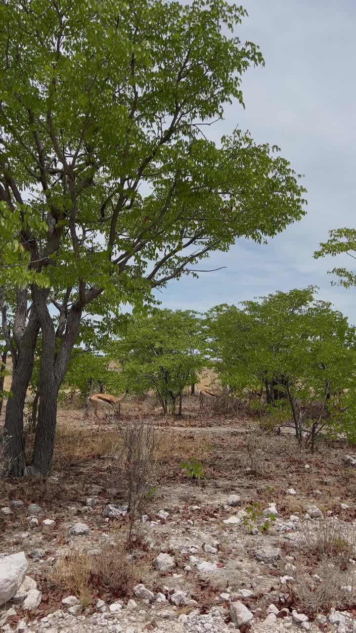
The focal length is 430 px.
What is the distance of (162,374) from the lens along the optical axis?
23781mm

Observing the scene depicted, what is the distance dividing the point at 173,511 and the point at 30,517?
245 cm

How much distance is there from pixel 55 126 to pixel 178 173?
309 centimetres

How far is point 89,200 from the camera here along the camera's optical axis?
11523 mm

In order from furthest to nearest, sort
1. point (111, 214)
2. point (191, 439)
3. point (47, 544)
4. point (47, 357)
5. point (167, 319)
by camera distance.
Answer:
point (167, 319) → point (191, 439) → point (111, 214) → point (47, 357) → point (47, 544)

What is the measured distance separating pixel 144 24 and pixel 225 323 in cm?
1737

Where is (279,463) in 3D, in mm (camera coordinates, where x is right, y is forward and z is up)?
(2801, 11906, -4075)

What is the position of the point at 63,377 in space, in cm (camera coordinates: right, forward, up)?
(-267, 998, -142)

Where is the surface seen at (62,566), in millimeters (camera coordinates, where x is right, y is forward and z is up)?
(-1378, 5129, -2983)

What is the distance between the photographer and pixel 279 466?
1151cm

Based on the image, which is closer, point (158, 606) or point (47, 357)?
point (158, 606)

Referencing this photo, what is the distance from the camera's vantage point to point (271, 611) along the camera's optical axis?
4.35 meters

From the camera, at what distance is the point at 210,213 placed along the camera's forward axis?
10438mm

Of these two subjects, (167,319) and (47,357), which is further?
(167,319)

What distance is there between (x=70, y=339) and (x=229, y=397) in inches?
699

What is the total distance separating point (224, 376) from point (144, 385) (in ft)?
16.8

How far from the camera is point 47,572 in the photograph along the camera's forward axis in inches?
202

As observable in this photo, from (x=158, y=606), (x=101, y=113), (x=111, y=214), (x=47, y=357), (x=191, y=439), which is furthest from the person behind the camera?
(x=191, y=439)

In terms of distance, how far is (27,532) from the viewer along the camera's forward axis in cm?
657

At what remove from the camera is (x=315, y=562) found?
5.45 metres

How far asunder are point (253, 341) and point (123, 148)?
15952 mm

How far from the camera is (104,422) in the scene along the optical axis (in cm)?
2062

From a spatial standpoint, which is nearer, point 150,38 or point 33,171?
point 150,38
